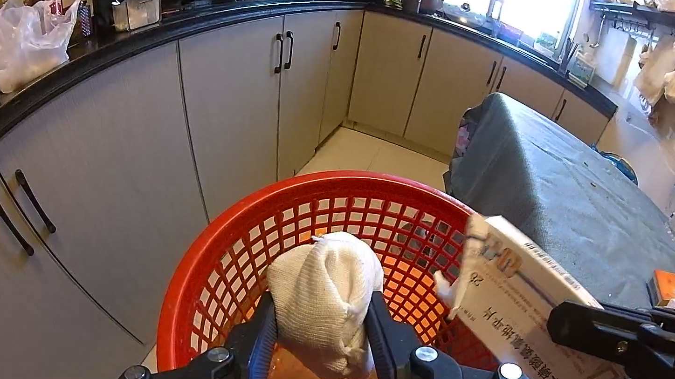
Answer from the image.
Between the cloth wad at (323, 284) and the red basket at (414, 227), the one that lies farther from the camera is the red basket.
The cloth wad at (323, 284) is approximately 4 cm in width.
